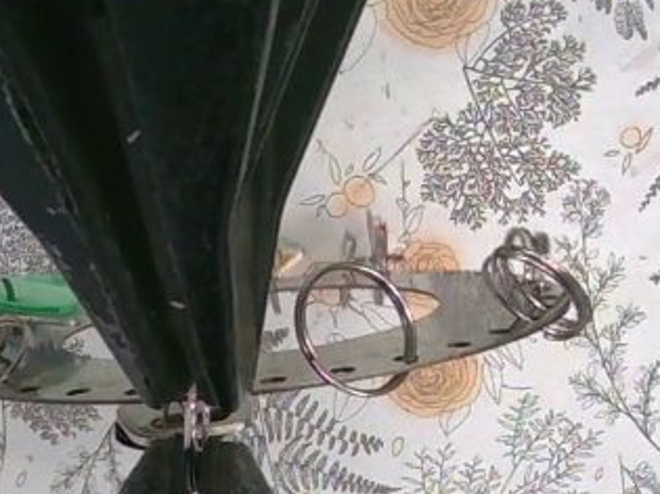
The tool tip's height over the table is 9 inches.
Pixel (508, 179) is 0 inches above the table.
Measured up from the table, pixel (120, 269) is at 10 inches.
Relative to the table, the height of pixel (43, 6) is 11 inches.
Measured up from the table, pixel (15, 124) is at 11 inches.
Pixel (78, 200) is 10 inches above the table.
